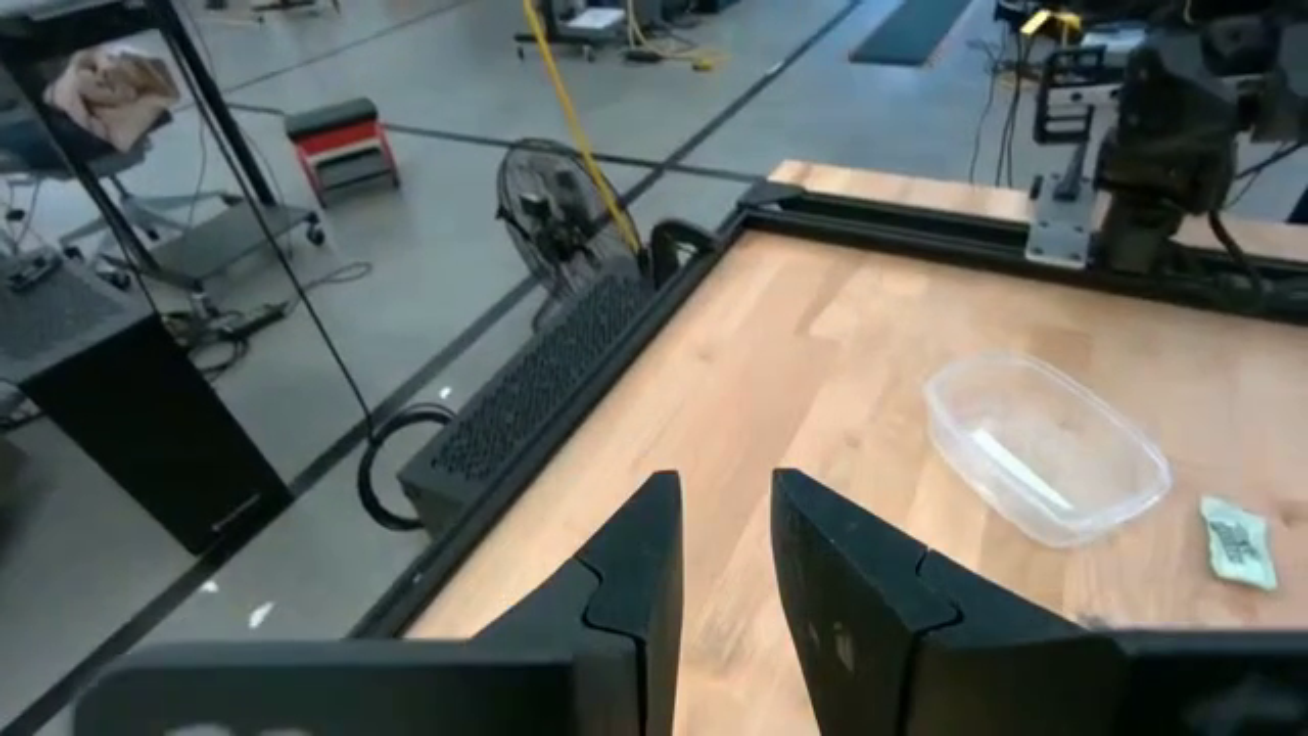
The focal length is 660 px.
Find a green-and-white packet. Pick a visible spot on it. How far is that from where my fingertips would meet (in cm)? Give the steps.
Where the fingertips would meet: at (721, 491), depth: about 11.0 cm
Green-and-white packet: at (1237, 528), depth: about 39.8 cm
Forward = object depth - fingertip depth = 39.8 - 11.0 = 28.8 cm
Right of the fingertips: about 34.2 cm
Down from the fingertips: about 7.4 cm
Straight-line distance = sqrt(forward^2 + right^2 + down^2) = sqrt(28.8^2 + 34.2^2 + 7.4^2) = 45.3 cm
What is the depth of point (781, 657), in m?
0.37
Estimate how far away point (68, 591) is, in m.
1.53
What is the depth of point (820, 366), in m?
0.56
